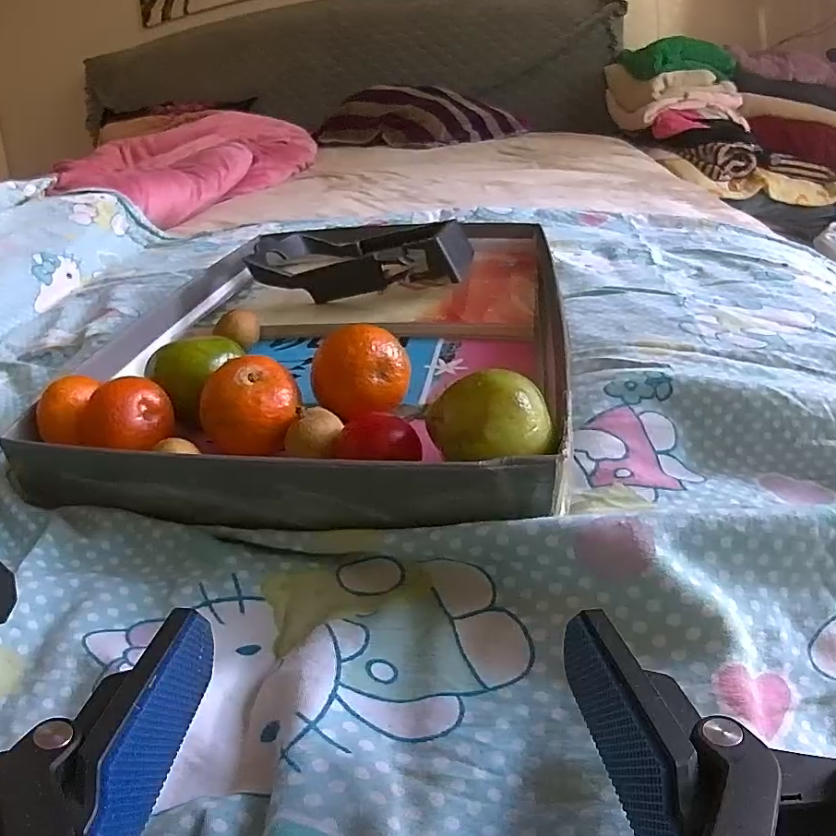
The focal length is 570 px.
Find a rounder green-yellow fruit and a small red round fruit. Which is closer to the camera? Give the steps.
Rounder green-yellow fruit: pixel (491, 415), depth ≈ 16.1 cm
Small red round fruit: pixel (376, 440), depth ≈ 18.6 cm
Compare the depths: 16.1 < 18.6
Answer: rounder green-yellow fruit
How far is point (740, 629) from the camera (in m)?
0.122
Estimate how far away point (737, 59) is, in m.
1.172
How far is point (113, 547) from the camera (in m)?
0.187
